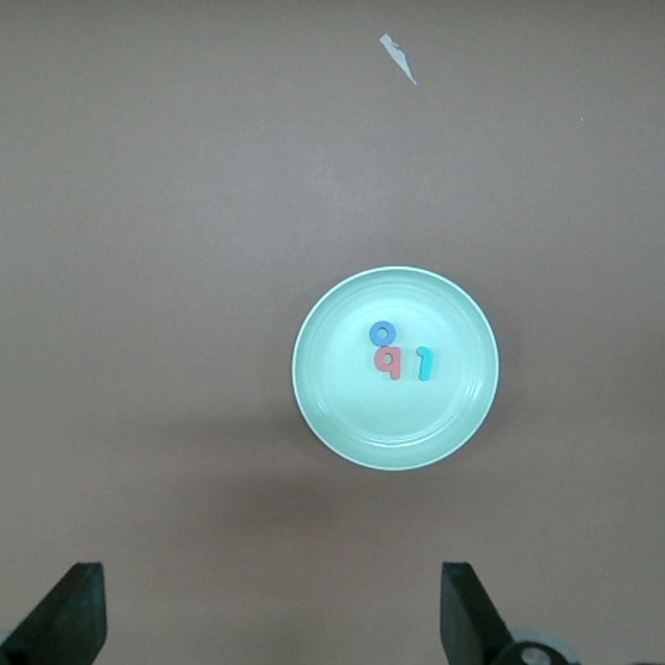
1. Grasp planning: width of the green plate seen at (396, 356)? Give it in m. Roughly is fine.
0.19 m
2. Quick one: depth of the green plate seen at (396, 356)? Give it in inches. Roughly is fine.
22 in
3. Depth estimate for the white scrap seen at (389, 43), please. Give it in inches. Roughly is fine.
21 in
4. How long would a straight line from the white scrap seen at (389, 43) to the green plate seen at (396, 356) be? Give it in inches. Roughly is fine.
12 in
